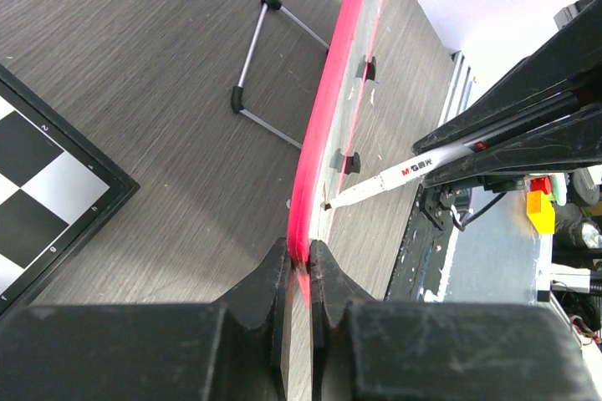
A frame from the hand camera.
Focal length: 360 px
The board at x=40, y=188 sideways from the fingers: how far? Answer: left 16.6 centimetres
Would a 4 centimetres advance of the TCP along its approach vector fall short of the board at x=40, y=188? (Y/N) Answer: Y
